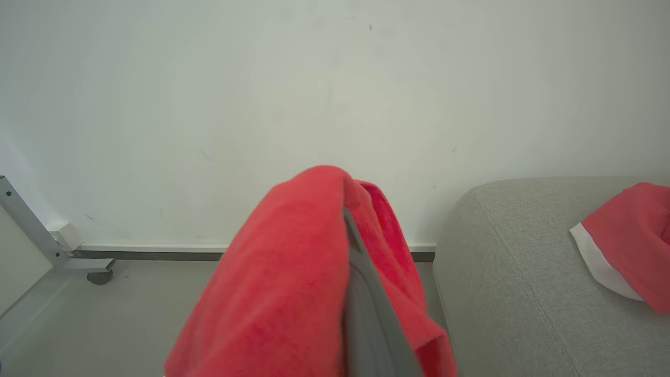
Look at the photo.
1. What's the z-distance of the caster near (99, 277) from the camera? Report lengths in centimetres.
Roughly 78.2 centimetres.
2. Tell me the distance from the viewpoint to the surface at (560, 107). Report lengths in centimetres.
Roughly 51.1 centimetres.
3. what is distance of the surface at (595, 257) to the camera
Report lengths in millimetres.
Roughly 282 millimetres.
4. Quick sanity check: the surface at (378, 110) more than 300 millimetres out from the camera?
Yes.
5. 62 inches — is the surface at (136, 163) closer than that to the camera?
Yes.
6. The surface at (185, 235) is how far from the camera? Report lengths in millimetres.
Roughly 797 millimetres.
